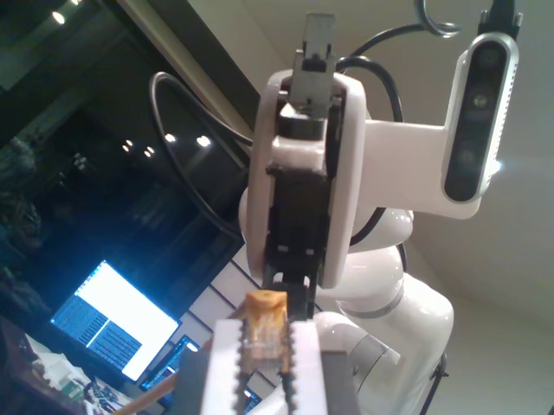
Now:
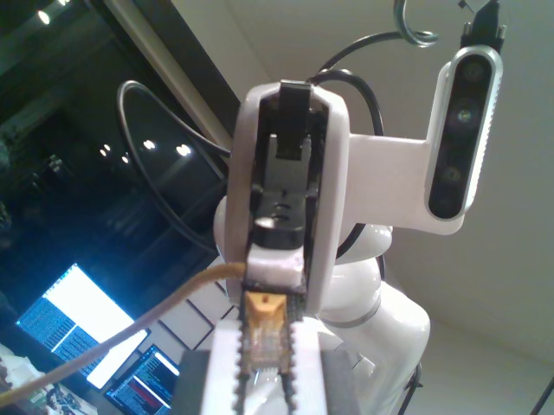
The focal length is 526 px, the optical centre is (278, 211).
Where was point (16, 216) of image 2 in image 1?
[45, 216]
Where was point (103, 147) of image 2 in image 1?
[125, 143]
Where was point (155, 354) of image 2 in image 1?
[187, 344]
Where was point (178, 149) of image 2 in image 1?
[199, 140]
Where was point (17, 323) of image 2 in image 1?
[52, 321]
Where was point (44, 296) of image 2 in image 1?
[76, 294]
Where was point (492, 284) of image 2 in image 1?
[523, 260]
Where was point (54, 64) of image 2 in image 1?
[72, 64]
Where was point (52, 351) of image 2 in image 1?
[87, 346]
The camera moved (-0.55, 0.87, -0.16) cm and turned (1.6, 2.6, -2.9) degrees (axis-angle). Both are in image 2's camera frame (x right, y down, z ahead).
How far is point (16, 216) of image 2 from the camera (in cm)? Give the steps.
Match in image 1: (45, 216)
Lens distortion: small
With the camera's turn undone = (45, 216) rotated by (-1.6, -2.6, 2.9) degrees = (15, 218)
Shift in y = 218 - 216 = 2 px, too small to triangulate
Estimated depth: about 279.5 cm
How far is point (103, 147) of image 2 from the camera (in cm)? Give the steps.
Match in image 1: (125, 143)
Lens distortion: small
With the camera's turn undone = (125, 143) rotated by (-1.6, -2.6, 2.9) degrees = (103, 149)
Shift in y = 149 - 147 = 2 px, too small to triangulate
Estimated depth: about 299.6 cm
